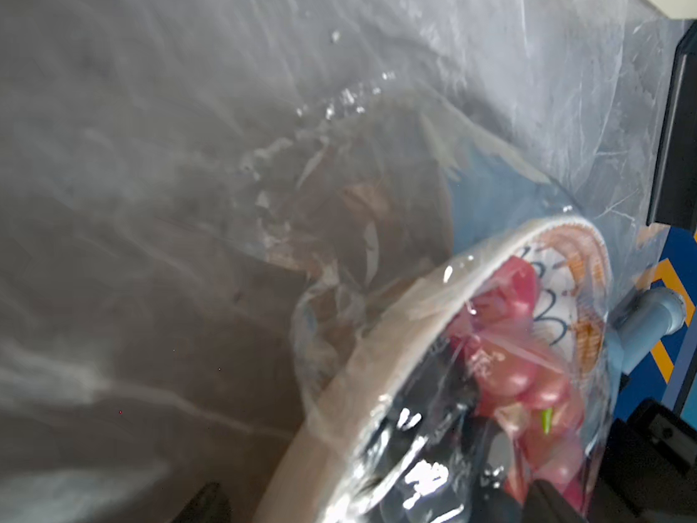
- How far away from the viewer does pixel [672, 285] sit, in cm? No need to be exact.
- The camera is 55 cm from pixel [672, 285].
- distance from camera to pixel [9, 205], in cm? No need to be exact.
- It's roughly 6 cm from the lens.
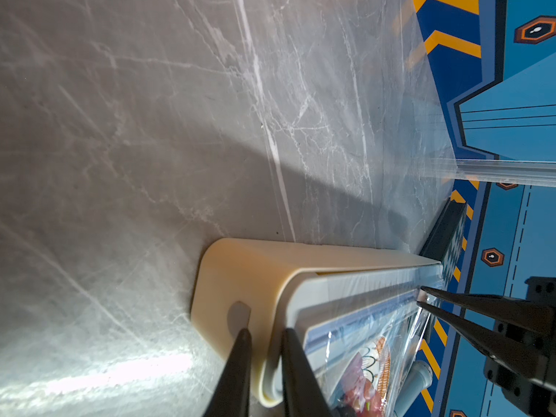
- How far away from the viewer does pixel [434, 332] sit, in cm? No need to be exact.
- The camera is 70 cm from pixel [434, 332].
- distance from camera to pixel [363, 32], in cm? No need to be exact.
- It's roughly 22 cm from the lens.
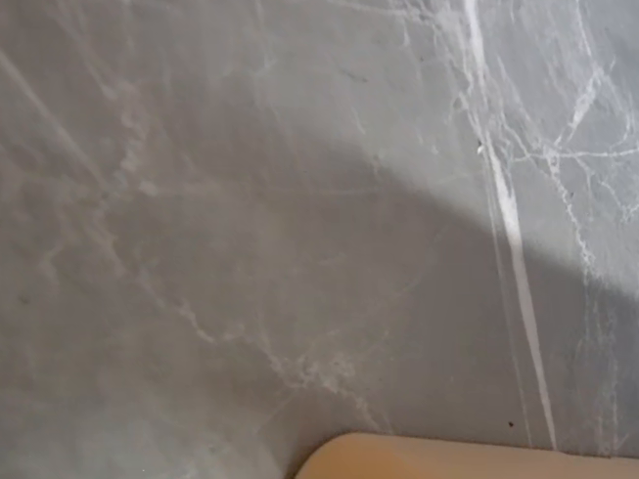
- How far away from the viewer does pixel [458, 327] sit, in cm? No need to be exact.
- The camera is 16 cm from pixel [458, 327].
- distance from camera to pixel [429, 245], in cm? No need to be exact.
- It's roughly 15 cm from the lens.
